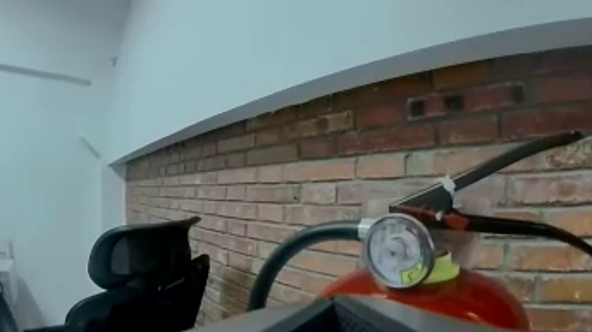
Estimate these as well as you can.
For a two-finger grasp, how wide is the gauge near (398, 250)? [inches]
Approximately 1.4 inches.
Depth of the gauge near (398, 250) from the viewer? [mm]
That's 125 millimetres.
